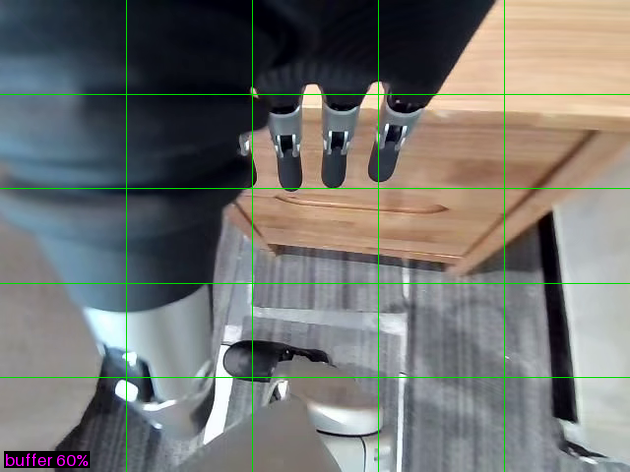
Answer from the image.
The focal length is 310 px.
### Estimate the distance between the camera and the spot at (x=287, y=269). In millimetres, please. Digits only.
706

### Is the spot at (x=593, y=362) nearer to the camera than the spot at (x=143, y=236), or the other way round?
spot at (x=143, y=236)

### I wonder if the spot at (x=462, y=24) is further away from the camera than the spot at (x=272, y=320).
No.

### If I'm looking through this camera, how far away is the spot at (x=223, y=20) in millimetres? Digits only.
47

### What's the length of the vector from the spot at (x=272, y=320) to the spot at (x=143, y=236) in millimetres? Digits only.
648

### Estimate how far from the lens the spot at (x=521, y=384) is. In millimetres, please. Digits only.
599

